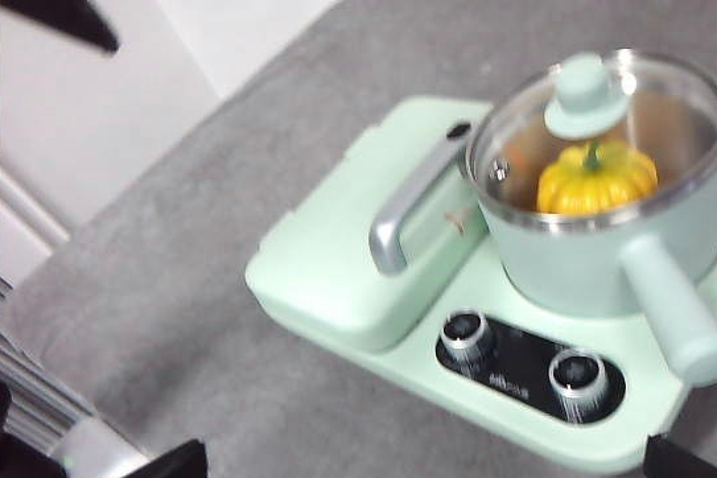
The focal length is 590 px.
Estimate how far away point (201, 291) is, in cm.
65.3
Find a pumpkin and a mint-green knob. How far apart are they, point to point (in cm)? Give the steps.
Pumpkin: at (594, 177), depth ~ 40.0 cm
Mint-green knob: at (589, 102), depth ~ 34.8 cm
Difference across the image ~ 3.7 cm
Depth difference = 40.0 - 34.8 = 5.2 cm
Straight-line distance = sqrt(difference across the image**2 + depth difference**2) = sqrt(3.7**2 + 5.2**2) = 6.4 cm
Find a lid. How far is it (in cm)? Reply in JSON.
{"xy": [560, 152], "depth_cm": 43.1}
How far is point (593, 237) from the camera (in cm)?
34.0
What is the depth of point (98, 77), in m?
1.346
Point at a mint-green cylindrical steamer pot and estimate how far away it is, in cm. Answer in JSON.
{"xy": [635, 256], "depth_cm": 34.2}
